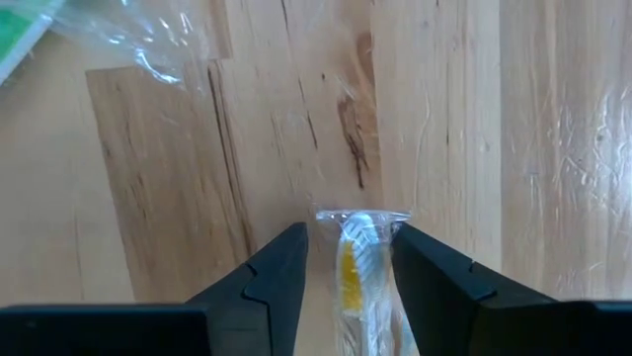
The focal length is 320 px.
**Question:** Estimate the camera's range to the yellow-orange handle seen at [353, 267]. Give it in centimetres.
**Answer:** 10.3 cm or so.

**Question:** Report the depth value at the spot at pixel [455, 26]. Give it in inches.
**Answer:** That's 4.0 in.

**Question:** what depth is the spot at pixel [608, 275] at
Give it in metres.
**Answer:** 0.121 m, roughly.

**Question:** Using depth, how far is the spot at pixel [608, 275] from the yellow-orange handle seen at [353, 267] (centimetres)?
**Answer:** Roughly 10.1 cm in a straight line.

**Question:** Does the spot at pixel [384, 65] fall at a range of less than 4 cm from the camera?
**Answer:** No

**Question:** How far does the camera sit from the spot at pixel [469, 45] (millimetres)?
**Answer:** I'd estimate 102 mm.

